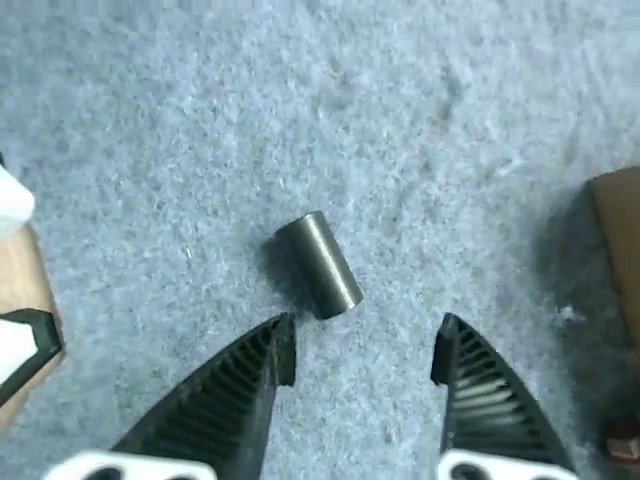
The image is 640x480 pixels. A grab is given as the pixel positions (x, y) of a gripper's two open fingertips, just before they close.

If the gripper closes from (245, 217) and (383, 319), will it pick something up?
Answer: Yes

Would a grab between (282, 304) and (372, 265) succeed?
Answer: Yes

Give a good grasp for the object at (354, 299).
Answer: [[268, 290], [368, 241]]

